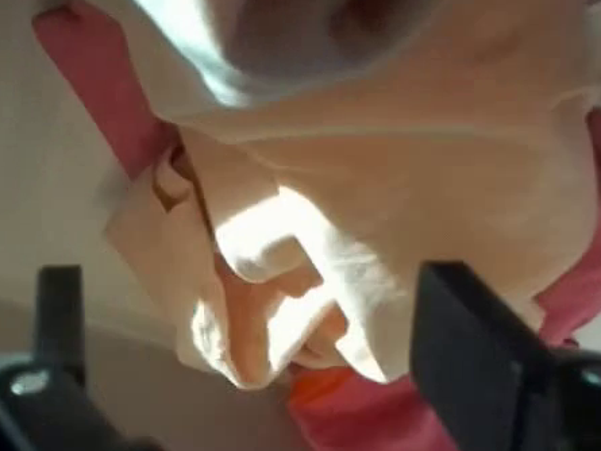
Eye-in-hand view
How much more remote from the camera is the point at (400, 438) than the t-shirt at (382, 166)? Tell me briefly.
About 11.1 cm further away.
Quick one: depth of the point at (494, 103)? Tell me briefly.
Maybe 30.5 cm.
Range to the point at (112, 232)? Answer in a sentence.
The depth is 39.5 cm.
Estimate depth: the point at (485, 249). Answer in a sentence.
I'd estimate 33.2 cm.
